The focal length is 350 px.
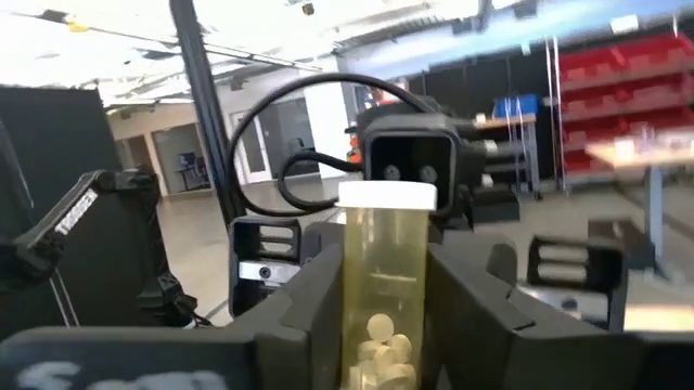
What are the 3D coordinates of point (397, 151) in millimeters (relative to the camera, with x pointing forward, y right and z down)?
(180, 25, -24)

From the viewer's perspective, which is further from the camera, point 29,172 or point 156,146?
point 156,146

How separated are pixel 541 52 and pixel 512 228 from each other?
211.6 cm

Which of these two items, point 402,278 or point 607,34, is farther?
point 607,34

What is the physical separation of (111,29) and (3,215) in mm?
2136

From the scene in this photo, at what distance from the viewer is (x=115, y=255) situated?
2078 mm

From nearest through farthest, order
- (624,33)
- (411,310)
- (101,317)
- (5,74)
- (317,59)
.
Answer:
(411,310)
(101,317)
(5,74)
(624,33)
(317,59)

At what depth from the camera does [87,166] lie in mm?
1947

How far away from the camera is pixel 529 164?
13.149ft

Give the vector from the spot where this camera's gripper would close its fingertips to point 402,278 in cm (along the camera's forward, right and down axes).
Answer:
(-1.6, 0.4, 0.3)

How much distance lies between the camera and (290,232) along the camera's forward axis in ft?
0.615

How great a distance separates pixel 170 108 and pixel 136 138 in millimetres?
636

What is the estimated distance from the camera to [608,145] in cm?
235.6

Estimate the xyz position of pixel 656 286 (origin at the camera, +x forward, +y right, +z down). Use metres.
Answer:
(2.052, 1.823, 0.529)

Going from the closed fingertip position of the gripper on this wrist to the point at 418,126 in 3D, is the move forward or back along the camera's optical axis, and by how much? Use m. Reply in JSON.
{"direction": "forward", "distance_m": 0.066}

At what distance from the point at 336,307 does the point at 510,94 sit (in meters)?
4.605

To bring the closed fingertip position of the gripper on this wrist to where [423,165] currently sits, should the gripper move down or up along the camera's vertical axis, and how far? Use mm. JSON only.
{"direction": "up", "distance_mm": 35}

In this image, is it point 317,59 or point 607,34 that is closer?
point 607,34

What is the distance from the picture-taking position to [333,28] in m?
4.930

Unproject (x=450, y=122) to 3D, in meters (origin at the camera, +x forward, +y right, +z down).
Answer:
(0.181, 0.053, -0.038)

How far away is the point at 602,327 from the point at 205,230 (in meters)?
5.409

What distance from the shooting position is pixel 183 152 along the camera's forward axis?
4.991 meters

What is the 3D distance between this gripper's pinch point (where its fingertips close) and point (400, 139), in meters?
0.085

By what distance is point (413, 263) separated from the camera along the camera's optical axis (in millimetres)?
93

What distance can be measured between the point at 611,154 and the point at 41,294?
3275 millimetres

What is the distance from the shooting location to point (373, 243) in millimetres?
93

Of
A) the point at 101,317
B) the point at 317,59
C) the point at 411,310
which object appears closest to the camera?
the point at 411,310
